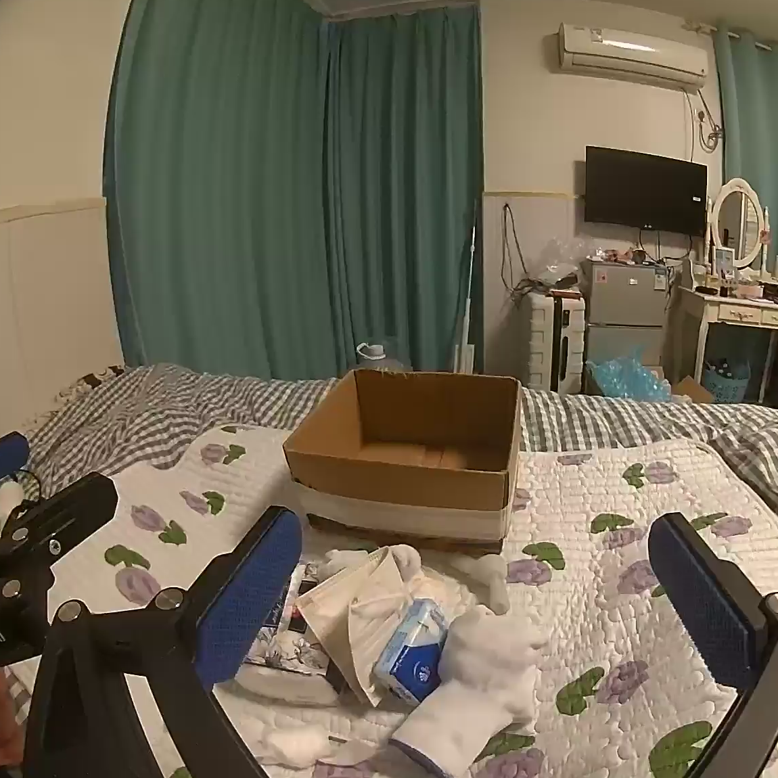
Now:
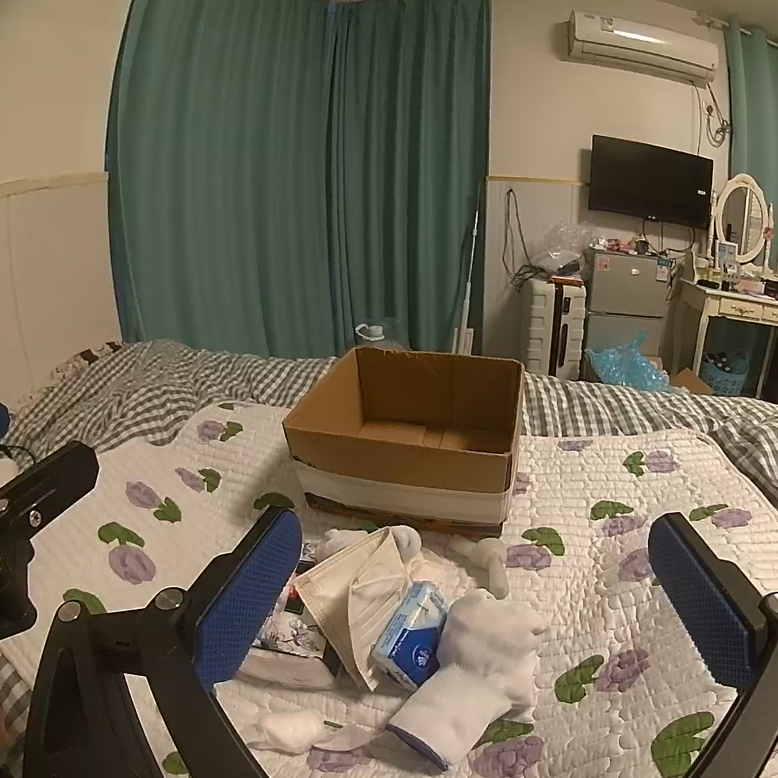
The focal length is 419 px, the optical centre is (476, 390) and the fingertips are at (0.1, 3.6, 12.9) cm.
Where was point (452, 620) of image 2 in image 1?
[452, 637]
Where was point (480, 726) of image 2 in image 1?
[481, 739]
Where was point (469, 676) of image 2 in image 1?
[469, 691]
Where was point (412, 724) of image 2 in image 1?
[414, 739]
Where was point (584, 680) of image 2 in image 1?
[585, 692]
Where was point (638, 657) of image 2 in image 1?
[637, 668]
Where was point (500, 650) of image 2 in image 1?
[500, 665]
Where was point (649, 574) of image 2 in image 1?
[649, 584]
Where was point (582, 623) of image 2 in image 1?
[582, 636]
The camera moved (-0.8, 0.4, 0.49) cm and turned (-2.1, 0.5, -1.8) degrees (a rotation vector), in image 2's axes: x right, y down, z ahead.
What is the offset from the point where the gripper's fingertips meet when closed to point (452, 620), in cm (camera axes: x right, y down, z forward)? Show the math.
Same point in image 1: (452, 637)
Lens distortion: too large to triangulate
Estimated depth ≈ 26.8 cm
Right of the camera ≈ -1.7 cm
Down from the camera ≈ 16.5 cm
Offset = (right, down, depth) − fingertips = (-1.7, 16.5, 26.8) − (0.1, 3.6, 12.9) = (-1.8, 12.9, 13.9) cm
Between the fingers? no
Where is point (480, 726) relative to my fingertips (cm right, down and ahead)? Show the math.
Same point in image 1: (481, 739)
Lens distortion: too large to triangulate
Estimated depth ≈ 20.5 cm
Right of the camera ≈ 0.3 cm
Down from the camera ≈ 21.6 cm
Offset = (right, down, depth) − fingertips = (0.3, 21.6, 20.5) − (0.1, 3.6, 12.9) = (0.2, 18.0, 7.6) cm
Between the fingers? no
